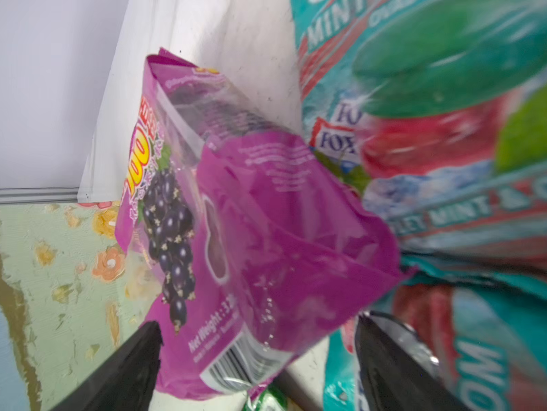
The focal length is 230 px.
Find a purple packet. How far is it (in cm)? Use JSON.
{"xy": [264, 247], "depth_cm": 7.4}
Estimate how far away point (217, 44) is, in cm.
19.1
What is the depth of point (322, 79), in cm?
10.6
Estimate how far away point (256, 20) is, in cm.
16.1
